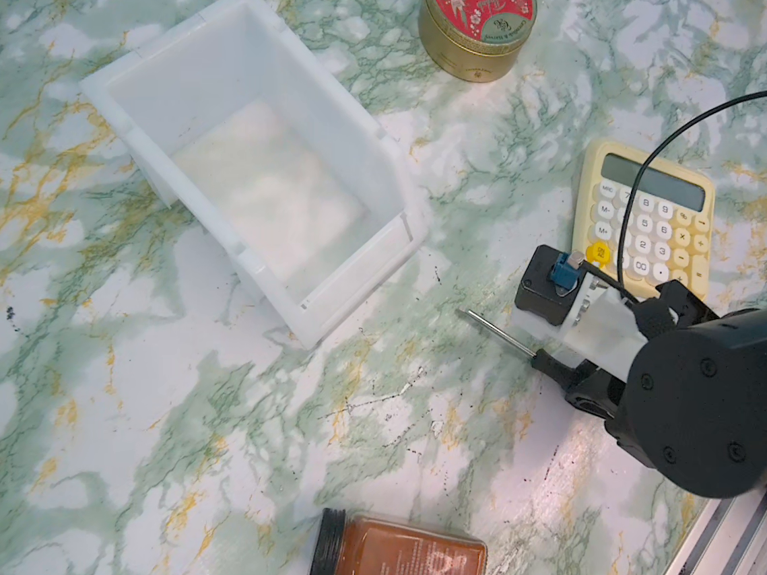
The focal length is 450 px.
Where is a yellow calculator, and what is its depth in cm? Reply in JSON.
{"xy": [672, 211], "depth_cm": 39.3}
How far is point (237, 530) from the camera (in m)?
0.293
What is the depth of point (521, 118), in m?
0.410
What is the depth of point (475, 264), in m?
0.370
